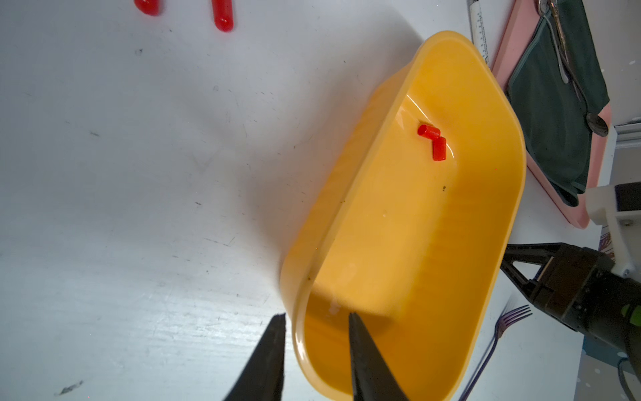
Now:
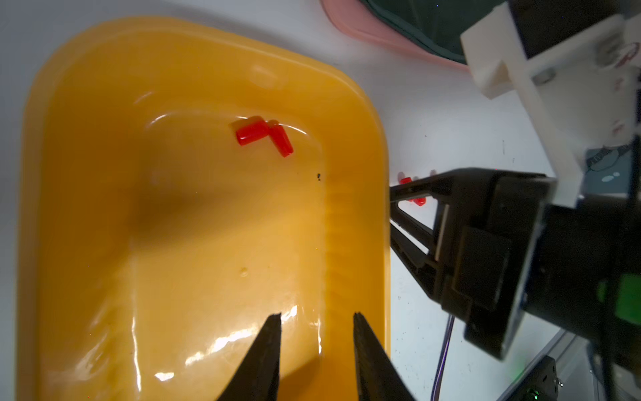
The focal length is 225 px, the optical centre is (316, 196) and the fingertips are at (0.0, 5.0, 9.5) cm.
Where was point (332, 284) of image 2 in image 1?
[427, 266]
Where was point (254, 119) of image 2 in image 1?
[432, 126]
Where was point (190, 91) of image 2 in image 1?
[425, 86]
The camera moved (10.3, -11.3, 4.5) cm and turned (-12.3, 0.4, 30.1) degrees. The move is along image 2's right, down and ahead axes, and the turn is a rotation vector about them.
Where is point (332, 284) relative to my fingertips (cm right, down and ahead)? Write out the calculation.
In image 1: (427, 266)
Lens distortion: small
Corrected for the turn = (427, 266) rotated by (12.3, -0.4, -30.1) degrees = (431, 155)
Shift in y = 155 − 284 = -129 px
Pixels from centre = 155 − 196 = -41 px
Depth = (focal length × move down − pixels from centre × move ahead) ÷ shift = (225 × (-11.3) − (-41) × 4.5) ÷ (-129) = (-2542.5 − (-184.5)) ÷ (-129) = -2358 ÷ (-129) = 18.3 cm
Right of the camera ≈ 1.3 cm
Down from the camera ≈ 6.7 cm
From the fingertips = (right, down, depth) − fingertips = (1.3, 6.7, 18.3) − (0.0, 5.0, 9.5) = (1.3, 1.7, 8.8) cm
Between the fingers? no
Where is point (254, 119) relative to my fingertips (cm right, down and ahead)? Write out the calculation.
In image 1: (432, 126)
Lens distortion: small
Corrected for the turn = (432, 126) rotated by (12.3, -0.4, -30.1) degrees = (374, 14)
Shift in x = 374 − 254 = 120 px
Pixels from centre = 374 − 316 = 58 px
Depth = (focal length × move right − pixels from centre × move ahead) ÷ shift = (225 × 10.3 − 58 × 4.5) ÷ 120 = (2317.5 − 261) ÷ 120 = 2056.5 ÷ 120 = 17.1 cm
Right of the camera ≈ -4.8 cm
Down from the camera ≈ -5.5 cm
From the fingertips = (right, down, depth) − fingertips = (-4.8, -5.5, 17.1) − (0.0, 5.0, 9.5) = (-4.8, -10.5, 7.6) cm
Between the fingers? no
